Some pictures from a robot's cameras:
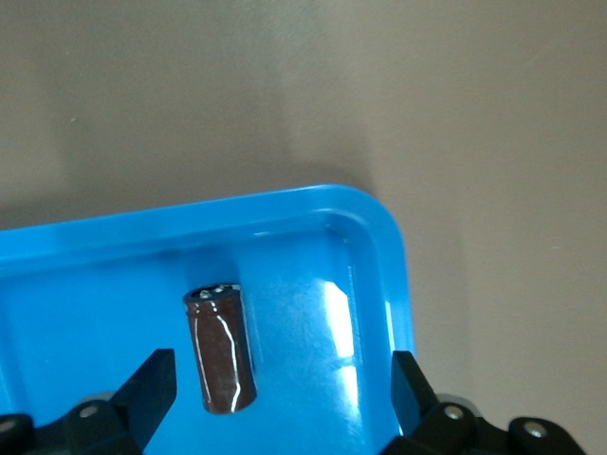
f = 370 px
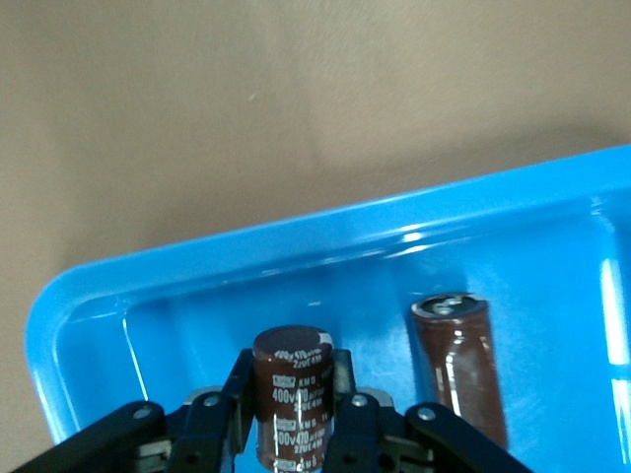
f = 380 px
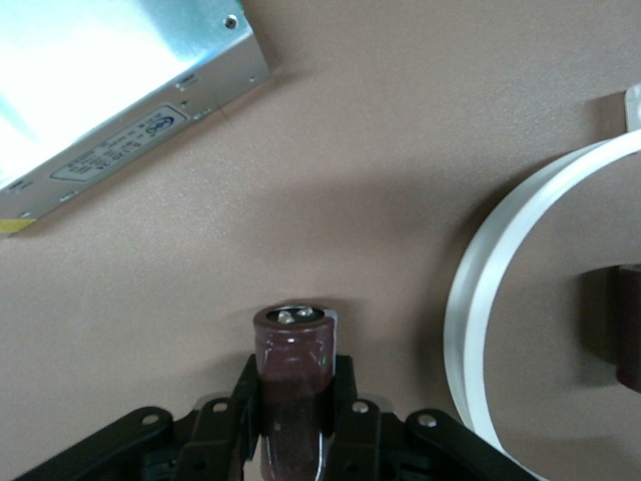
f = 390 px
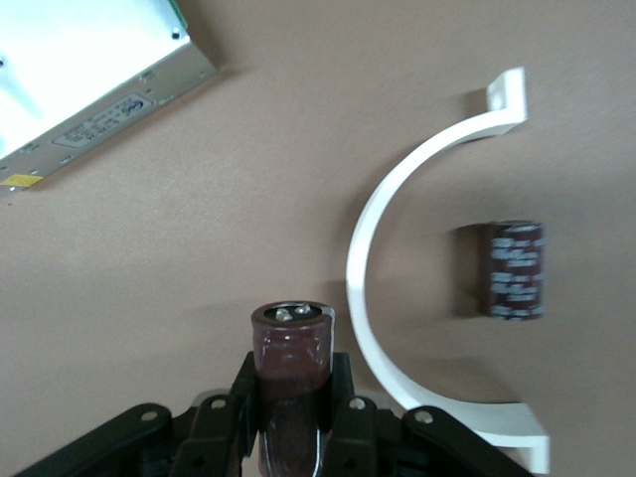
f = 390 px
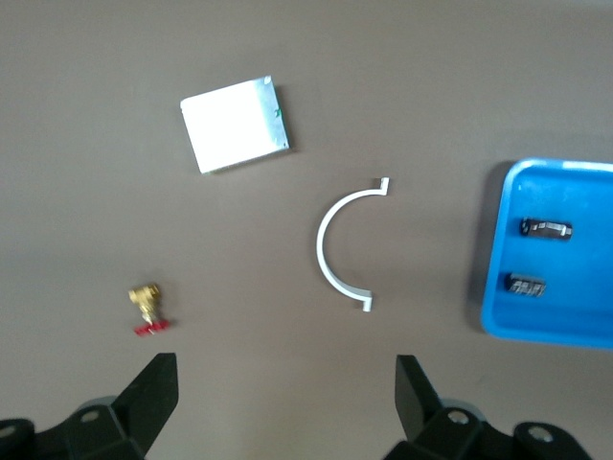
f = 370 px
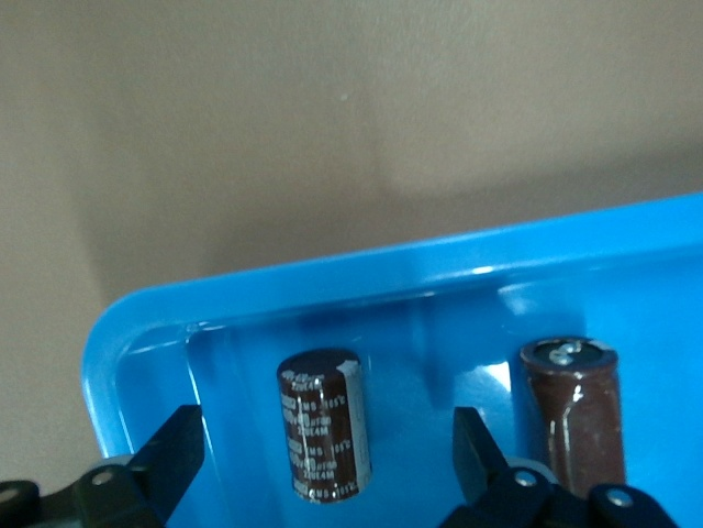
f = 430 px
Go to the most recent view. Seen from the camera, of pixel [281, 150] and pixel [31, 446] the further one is pixel [31, 446].
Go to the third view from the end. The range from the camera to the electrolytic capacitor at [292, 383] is 0.13 m.
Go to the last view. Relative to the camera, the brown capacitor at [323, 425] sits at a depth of 0.14 m.
